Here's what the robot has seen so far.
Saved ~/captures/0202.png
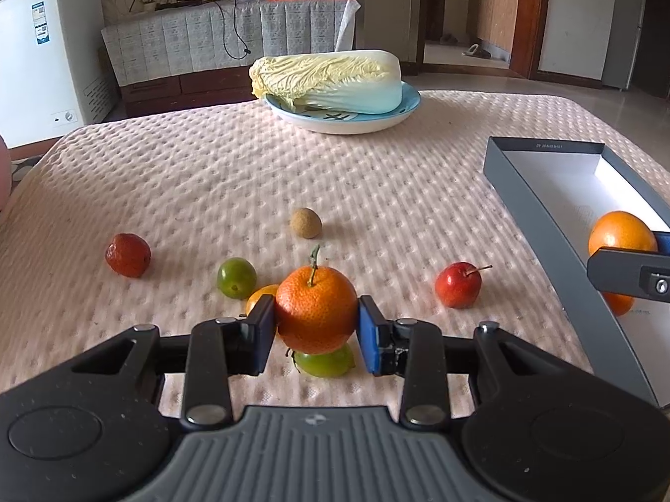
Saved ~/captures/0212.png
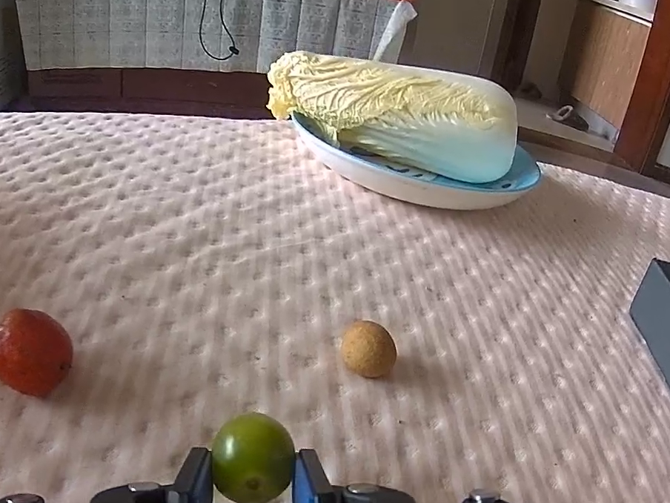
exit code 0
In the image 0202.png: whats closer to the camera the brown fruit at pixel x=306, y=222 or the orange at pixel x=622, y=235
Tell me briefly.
It's the orange.
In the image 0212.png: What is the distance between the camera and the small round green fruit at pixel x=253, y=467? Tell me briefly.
I'd estimate 142 mm.
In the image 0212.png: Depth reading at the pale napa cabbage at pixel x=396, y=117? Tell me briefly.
Roughly 367 mm from the viewpoint.
